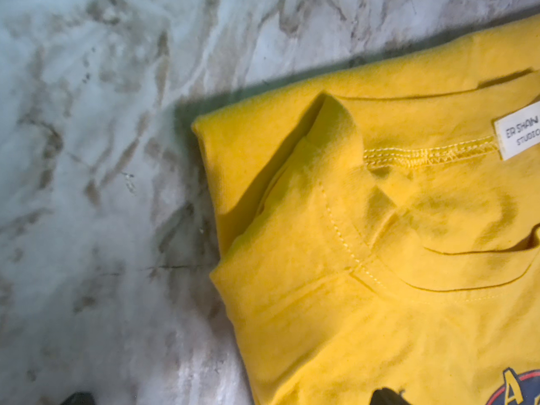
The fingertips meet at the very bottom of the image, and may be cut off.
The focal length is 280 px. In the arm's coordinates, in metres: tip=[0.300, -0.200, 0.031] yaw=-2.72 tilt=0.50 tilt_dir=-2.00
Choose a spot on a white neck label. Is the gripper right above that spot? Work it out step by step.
White neck label: pixel (529, 126)
Spot straight below the gripper: (216, 371)
Error right in the picture ≈ 0.162 m
Error up in the picture ≈ 0.096 m
Picture right, in the arm's axes = (cos(yaw), sin(yaw)) = (cos(-2.72), sin(-2.72)) = (-0.912, -0.409)
Picture up, in the arm's axes = (-sin(yaw), cos(yaw)) = (0.409, -0.912)
Move = error right × picture right + error up × picture up = 0.162 × (-0.912, -0.409) + 0.096 × (0.409, -0.912) = (-0.108, -0.154) m
Target = tip + move = (0.300, -0.200) + (-0.108, -0.154) = (0.192, -0.354) m
Length of the move = √((-0.108)² + (-0.154)²) = 0.188 m
Lined up (within 0.02 m)? 0.188 ≥ 0.02, so no
